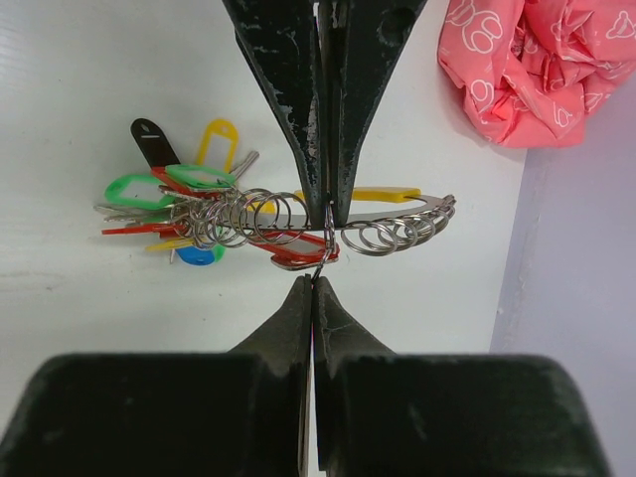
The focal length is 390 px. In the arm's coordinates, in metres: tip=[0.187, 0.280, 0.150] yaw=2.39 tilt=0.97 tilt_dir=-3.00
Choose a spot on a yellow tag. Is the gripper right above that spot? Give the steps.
Yellow tag: at (224, 128)
Where the gripper would land: (169, 234)
Error right in the picture ≈ 0.041 m
Error up in the picture ≈ 0.069 m
Picture right, in the arm's axes = (cos(yaw), sin(yaw)) = (cos(2.39), sin(2.39)) = (-0.731, 0.683)
Picture up, in the arm's axes = (-sin(yaw), cos(yaw)) = (-0.683, -0.731)
Move = error right × picture right + error up × picture up = 0.041 × (-0.731, 0.683) + 0.069 × (-0.683, -0.731) = (-0.077, -0.022) m
New position = tip + move = (0.187, 0.280) + (-0.077, -0.022) = (0.110, 0.258) m
Distance to move = √((-0.077)² + (-0.022)²) = 0.080 m
Lined up (within 0.02 m)? 0.080 ≥ 0.02, so no
